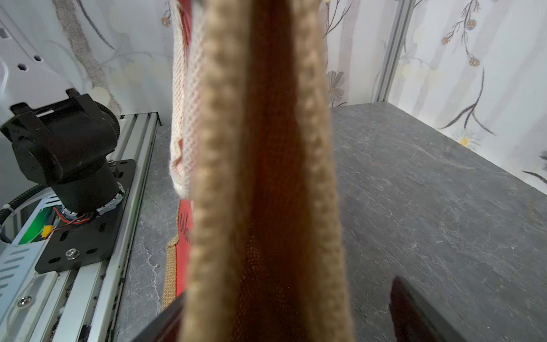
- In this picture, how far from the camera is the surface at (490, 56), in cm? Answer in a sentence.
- From where the picture was taken, the surface at (490, 56) is about 46.2 cm away.
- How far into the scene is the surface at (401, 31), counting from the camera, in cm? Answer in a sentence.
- In this image, the depth of the surface at (401, 31) is roughly 65.6 cm.
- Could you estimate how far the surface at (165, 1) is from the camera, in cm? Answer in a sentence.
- In this image, the depth of the surface at (165, 1) is roughly 50.7 cm.
